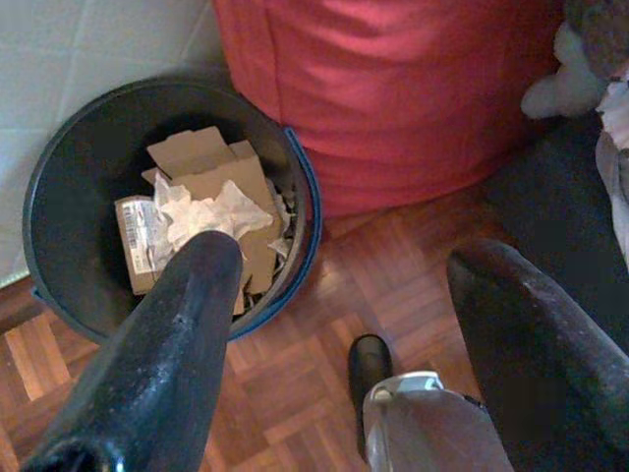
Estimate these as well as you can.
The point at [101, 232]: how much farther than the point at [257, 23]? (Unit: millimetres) 255
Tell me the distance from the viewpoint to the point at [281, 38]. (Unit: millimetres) 287
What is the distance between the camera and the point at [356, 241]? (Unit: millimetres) 677
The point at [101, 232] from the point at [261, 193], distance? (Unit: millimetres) 219
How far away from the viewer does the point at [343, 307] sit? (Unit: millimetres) 657
